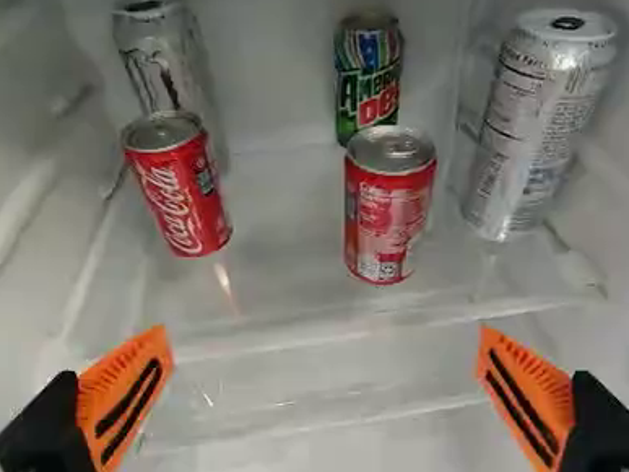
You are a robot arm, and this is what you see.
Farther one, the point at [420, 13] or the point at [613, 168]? The point at [420, 13]
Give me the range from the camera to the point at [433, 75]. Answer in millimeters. 428 mm
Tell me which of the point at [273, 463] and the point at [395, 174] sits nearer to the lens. The point at [395, 174]
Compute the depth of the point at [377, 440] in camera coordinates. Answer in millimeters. 562 mm
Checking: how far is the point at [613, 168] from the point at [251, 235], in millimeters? 389 mm
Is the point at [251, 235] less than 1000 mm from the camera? Yes
